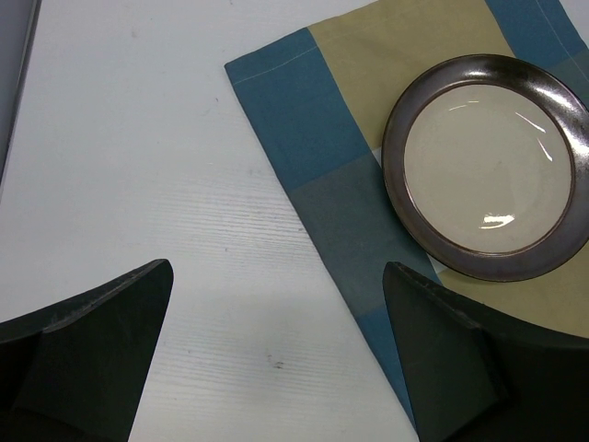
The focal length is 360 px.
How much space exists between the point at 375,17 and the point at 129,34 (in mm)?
259

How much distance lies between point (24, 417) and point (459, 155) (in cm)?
37.9

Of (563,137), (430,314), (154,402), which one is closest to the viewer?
(430,314)

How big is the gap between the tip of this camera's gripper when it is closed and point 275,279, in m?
0.198

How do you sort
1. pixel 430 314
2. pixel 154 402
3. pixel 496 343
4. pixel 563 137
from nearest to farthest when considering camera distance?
pixel 496 343 < pixel 430 314 < pixel 154 402 < pixel 563 137

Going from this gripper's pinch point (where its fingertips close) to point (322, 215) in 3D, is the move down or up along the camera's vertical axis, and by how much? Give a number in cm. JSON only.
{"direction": "up", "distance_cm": 2.8}

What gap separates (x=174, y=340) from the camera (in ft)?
1.096

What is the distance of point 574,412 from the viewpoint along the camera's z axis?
0.054 meters

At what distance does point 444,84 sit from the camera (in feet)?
1.162

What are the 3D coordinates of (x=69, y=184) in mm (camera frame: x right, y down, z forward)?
(-216, -41, 348)

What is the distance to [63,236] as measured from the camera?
342 millimetres

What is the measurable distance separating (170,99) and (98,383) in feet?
1.071

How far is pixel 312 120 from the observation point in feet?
1.190

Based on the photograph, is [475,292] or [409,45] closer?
[475,292]

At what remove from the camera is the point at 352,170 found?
0.358 meters

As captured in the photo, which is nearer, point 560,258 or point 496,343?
point 496,343

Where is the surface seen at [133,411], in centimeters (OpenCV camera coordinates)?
(-5.1, 5.9, 11.5)

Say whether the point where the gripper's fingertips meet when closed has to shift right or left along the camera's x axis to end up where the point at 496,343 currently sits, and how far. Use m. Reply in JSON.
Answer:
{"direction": "right", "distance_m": 0.045}

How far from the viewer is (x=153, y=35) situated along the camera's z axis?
37.1 centimetres

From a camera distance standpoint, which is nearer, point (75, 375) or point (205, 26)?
point (75, 375)

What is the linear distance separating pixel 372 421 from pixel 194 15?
1.453 ft

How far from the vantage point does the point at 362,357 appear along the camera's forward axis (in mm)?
339

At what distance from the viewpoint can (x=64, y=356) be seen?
79 millimetres

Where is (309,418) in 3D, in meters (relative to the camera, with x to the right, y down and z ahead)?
(0.017, 0.177, 0.330)

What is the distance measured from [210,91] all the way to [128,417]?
0.324 metres

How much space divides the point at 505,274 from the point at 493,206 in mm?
68

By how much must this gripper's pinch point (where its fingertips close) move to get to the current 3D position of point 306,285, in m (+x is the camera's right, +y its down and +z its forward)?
(0.020, 0.040, 0.195)
